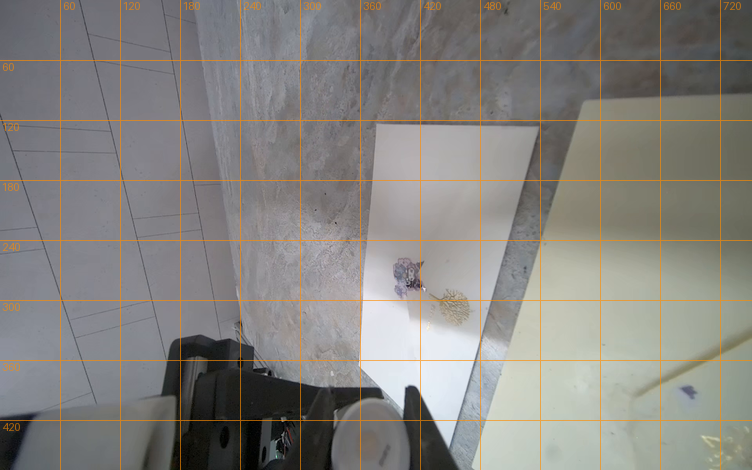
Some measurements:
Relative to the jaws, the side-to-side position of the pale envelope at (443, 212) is 55 millimeters right.
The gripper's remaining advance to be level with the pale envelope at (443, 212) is 103 millimeters.
